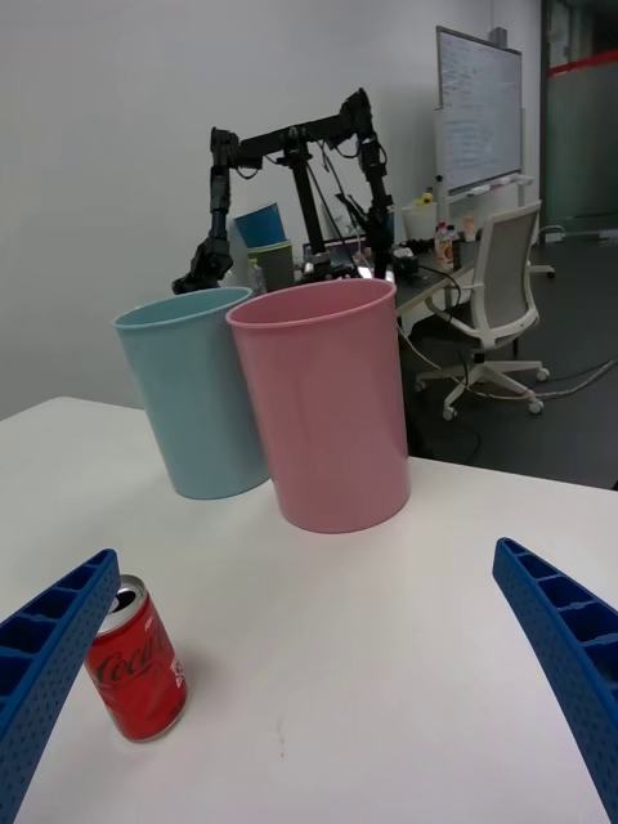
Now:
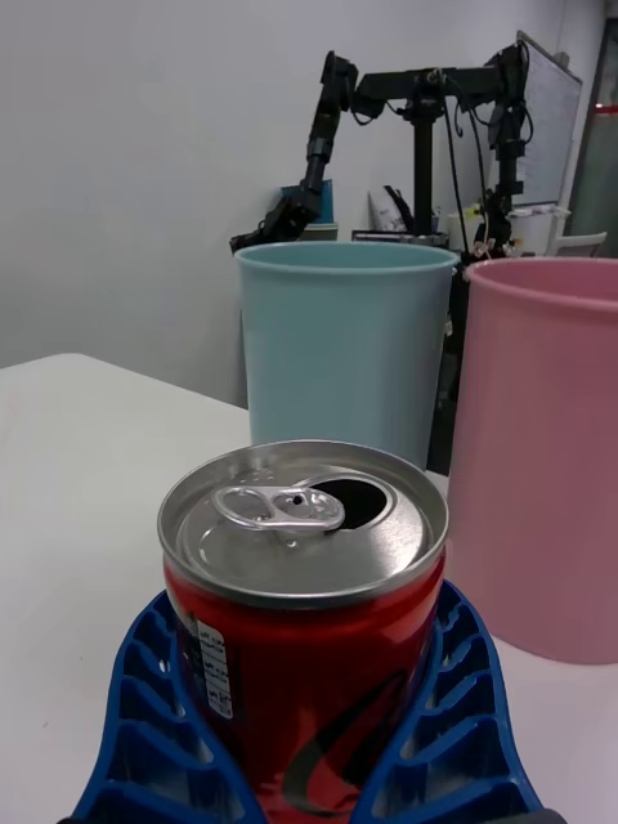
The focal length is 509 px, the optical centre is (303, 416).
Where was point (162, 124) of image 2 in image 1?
[115, 189]
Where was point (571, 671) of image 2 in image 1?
[336, 538]
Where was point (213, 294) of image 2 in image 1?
hidden
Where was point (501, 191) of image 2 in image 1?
[375, 205]
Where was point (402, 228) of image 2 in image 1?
[354, 232]
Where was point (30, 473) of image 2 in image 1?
[26, 484]
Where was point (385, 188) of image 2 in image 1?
[337, 197]
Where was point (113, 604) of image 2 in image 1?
[73, 547]
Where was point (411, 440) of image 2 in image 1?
[245, 416]
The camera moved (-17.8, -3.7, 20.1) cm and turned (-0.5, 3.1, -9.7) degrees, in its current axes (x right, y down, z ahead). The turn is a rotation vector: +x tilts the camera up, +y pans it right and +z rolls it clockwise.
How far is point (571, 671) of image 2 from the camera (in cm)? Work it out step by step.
Same point in image 1: (336, 538)
Lens distortion: small
Without the rotation = (336, 538) rotated by (0.5, -3.1, 9.7) degrees = (288, 535)
Shift in x = 288 − 571 = -283 px
Pixels from centre = 288 − 303 = -15 px
Depth = (focal length × move right − pixels from centre × move ahead) ÷ shift = (509 × (-17.8) − (-15) × 20.1) ÷ (-283) = (-9060.2 − (-301.5)) ÷ (-283) = -8758.7 ÷ (-283) = 30.9 cm
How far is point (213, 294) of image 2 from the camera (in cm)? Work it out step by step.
Same point in image 1: hidden, so can't triangulate
Depth by eye ≈ 176.7 cm
